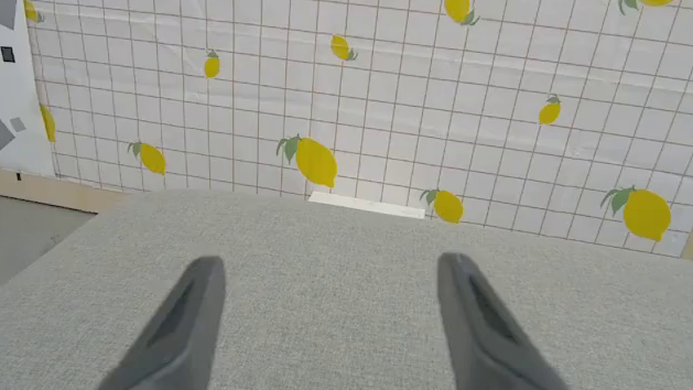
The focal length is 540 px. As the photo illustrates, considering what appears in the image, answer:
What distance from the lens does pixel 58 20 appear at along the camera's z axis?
3.246 ft

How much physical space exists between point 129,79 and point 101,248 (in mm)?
696

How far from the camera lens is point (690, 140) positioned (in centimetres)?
91.2

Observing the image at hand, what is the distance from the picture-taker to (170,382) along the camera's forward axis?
3.04 inches

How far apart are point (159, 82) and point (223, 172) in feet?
0.683

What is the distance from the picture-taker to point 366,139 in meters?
0.994

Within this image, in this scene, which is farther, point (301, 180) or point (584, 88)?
point (301, 180)

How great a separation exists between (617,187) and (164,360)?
101.3 centimetres

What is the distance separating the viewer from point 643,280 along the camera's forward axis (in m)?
0.426

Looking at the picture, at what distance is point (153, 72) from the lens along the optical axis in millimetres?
1002

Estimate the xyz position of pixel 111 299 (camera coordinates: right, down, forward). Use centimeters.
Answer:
(-15.9, 7.0, 34.8)

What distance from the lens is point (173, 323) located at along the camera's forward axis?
88mm

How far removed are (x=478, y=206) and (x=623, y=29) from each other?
1.186 feet

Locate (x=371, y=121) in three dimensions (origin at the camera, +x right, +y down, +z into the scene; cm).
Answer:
(4.4, -13.1, 97.9)

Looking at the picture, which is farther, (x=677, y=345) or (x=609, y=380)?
(x=677, y=345)

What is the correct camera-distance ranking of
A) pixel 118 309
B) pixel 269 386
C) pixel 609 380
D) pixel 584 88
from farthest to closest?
pixel 584 88, pixel 118 309, pixel 609 380, pixel 269 386

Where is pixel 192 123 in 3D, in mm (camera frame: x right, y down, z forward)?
(-300, -139, 1034)

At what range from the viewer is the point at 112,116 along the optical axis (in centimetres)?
105.5

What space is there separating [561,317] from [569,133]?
649 mm

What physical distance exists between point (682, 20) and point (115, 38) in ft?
3.099

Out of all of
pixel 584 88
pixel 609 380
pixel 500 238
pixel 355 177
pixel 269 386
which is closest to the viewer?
pixel 269 386

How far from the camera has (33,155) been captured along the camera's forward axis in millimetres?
1129

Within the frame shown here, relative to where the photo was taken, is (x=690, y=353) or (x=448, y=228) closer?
(x=690, y=353)
